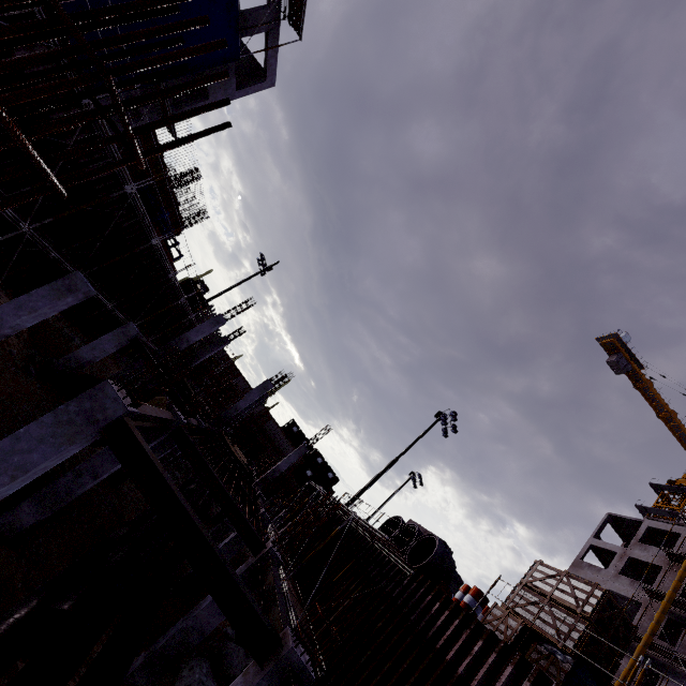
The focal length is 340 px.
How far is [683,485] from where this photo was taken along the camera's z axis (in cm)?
4822

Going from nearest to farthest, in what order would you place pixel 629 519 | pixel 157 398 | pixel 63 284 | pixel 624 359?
pixel 63 284 → pixel 157 398 → pixel 629 519 → pixel 624 359

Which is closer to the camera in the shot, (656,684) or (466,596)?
(466,596)

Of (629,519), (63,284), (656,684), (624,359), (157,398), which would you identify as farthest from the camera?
(624,359)

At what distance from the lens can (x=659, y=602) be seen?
2828 cm

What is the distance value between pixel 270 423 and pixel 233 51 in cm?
4340

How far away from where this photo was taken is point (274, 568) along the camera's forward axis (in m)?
9.07

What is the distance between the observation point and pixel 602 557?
1468 inches

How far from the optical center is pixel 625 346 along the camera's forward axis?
50.7 m

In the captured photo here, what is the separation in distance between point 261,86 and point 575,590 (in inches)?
1123

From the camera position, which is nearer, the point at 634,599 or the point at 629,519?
the point at 634,599

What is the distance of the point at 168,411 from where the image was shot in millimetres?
10047

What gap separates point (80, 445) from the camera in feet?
17.7

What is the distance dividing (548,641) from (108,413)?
36.4 feet

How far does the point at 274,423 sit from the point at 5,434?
42.1 m

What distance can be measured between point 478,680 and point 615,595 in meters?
37.3

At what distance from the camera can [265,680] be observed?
197 inches

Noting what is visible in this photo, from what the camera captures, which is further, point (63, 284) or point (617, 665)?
point (63, 284)

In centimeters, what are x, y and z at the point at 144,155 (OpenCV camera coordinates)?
(-105, -98, 180)

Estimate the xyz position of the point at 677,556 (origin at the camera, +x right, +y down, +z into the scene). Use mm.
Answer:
(28595, 18255, 29281)

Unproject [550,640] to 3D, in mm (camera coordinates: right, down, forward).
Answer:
(5036, 7222, 8328)

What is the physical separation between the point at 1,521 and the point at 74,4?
1655 cm

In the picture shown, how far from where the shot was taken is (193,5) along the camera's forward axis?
14188 millimetres
